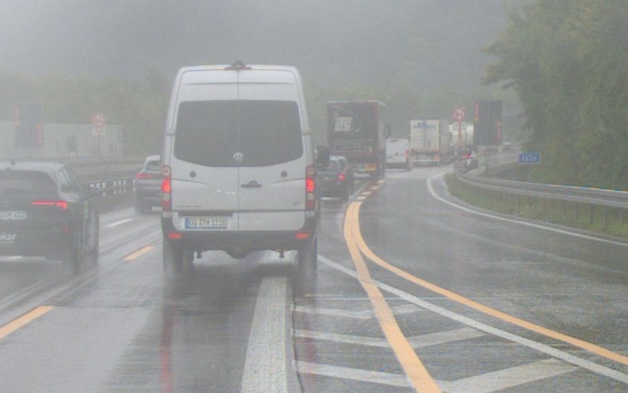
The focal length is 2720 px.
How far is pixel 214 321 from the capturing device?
3336 cm

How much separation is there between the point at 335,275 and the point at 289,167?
144 centimetres

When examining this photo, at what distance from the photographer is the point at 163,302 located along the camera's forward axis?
33.2 metres

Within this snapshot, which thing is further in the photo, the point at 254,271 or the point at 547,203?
the point at 547,203

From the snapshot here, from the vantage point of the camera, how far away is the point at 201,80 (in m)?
33.3

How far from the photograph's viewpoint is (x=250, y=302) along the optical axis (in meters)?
33.3

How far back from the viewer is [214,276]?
33.4 metres

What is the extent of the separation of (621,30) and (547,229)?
33.2 ft

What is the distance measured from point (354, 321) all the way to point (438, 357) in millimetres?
12713

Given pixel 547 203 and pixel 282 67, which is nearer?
pixel 282 67

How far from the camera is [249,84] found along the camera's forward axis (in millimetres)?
33348

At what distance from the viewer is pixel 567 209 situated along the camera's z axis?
63.9 meters

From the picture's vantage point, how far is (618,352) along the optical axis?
21.0 metres

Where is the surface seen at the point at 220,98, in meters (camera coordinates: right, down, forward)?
(-1.14, -1.20, 33.36)

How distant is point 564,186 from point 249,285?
34886 mm

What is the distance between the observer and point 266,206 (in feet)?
109

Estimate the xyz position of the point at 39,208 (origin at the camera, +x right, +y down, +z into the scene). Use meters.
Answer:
(-3.49, 0.15, 34.45)

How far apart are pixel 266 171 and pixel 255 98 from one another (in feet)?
3.01

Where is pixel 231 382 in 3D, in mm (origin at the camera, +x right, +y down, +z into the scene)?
(-1006, 2253, 33247)

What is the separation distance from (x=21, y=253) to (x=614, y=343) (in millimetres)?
14104
